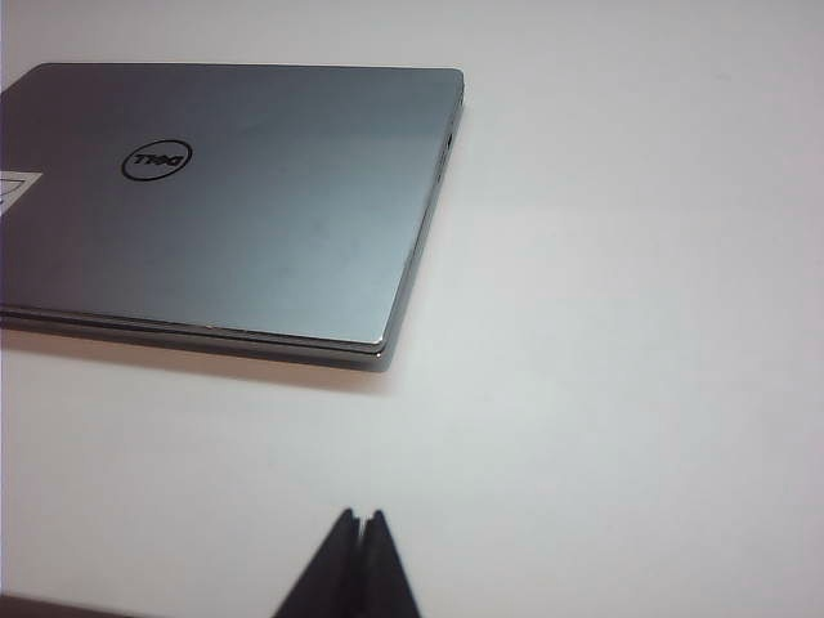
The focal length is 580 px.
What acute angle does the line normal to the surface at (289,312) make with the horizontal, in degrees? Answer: 89
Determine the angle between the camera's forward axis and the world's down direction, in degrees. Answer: 42
